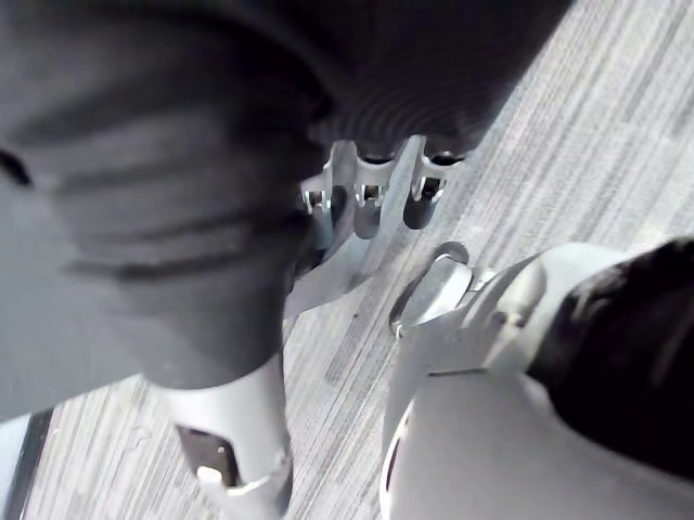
Okay, the point at (605, 206) versus the point at (498, 30): which one's closer to the camera?
Answer:
Between the point at (605, 206) and the point at (498, 30), the one closer to the camera is the point at (498, 30).
How much distance separates the camera from the point at (671, 22) in centimetres?
Answer:
Seen from the camera, the point at (671, 22) lies at a depth of 48.6 cm.
Does the point at (73, 299) fall at a range of less than 12 cm from the camera? Return a boolean.
Answer:
false
Calculate the distance from the point at (498, 30) to the point at (663, 193). In centimetres, please.
Answer:
The point at (498, 30) and the point at (663, 193) are 65.8 cm apart.
